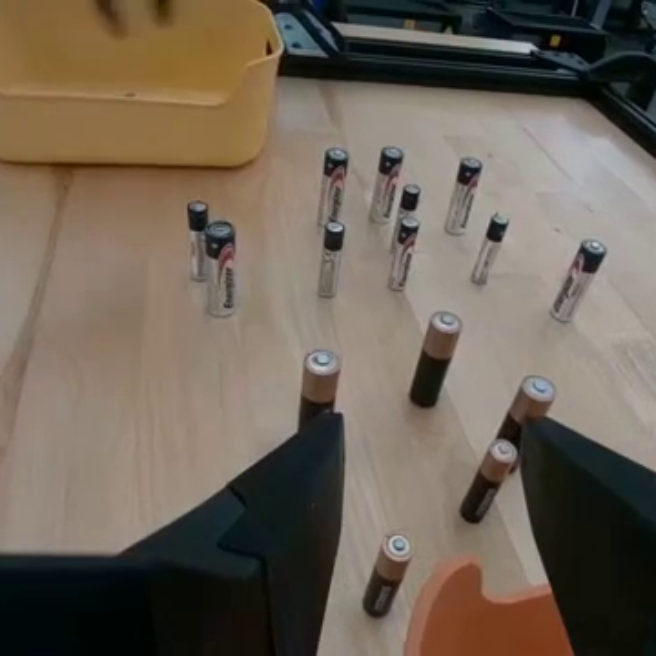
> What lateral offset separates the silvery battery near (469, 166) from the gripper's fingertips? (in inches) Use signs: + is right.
1.6
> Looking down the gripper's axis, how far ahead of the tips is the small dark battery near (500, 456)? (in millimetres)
77
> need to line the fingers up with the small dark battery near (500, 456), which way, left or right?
right
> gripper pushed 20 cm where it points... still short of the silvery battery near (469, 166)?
yep
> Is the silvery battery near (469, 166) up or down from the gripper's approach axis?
up
